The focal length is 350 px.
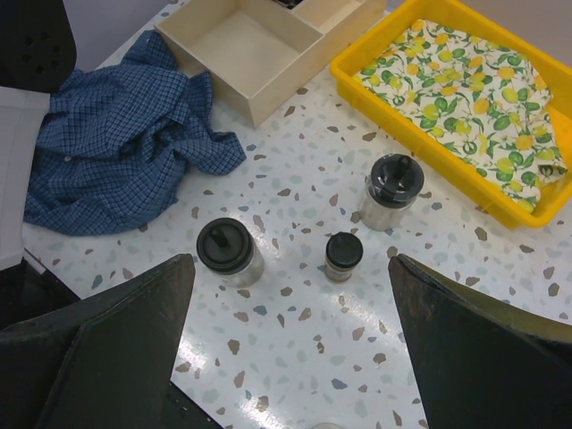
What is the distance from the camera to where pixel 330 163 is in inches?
21.32

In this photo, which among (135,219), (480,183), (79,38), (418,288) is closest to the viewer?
(418,288)

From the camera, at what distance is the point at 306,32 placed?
0.566 meters

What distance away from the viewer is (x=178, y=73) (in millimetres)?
521

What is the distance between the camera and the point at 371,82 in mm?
556

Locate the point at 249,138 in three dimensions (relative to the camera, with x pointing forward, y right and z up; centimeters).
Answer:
(56.4, -6.9, 13.1)

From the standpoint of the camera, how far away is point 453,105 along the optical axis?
1.693ft

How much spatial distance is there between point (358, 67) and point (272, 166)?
0.220m

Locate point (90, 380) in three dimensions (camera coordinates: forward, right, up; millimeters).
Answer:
(76, -44, -35)

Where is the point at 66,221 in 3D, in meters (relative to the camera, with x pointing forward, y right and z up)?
(0.502, -0.327, -0.002)

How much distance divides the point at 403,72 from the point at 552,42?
0.234 meters

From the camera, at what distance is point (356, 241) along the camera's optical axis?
38.8 cm

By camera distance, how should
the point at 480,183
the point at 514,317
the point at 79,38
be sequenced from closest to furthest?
the point at 514,317, the point at 480,183, the point at 79,38

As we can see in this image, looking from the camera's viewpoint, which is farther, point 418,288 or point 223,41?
point 223,41

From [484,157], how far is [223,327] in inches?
17.17

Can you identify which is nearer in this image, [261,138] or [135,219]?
[135,219]

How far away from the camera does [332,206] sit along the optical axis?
1.697 feet

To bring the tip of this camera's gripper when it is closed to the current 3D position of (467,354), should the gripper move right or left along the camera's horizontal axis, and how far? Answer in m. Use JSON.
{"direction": "right", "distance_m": 0.042}

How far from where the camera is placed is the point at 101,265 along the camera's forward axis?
0.502 metres

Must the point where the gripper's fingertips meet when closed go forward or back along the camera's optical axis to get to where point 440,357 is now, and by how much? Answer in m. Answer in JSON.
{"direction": "back", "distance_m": 0.052}

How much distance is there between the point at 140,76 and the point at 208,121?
0.379 ft

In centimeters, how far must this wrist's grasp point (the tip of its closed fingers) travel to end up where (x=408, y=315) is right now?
5.2

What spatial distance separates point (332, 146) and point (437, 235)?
0.677 ft

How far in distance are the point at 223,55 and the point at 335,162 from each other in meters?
0.285

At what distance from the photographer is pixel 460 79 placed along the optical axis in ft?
1.739

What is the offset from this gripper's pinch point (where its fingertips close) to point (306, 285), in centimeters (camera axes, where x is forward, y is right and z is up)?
(32.9, 1.9, -7.1)

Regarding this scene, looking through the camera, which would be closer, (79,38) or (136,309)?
(136,309)
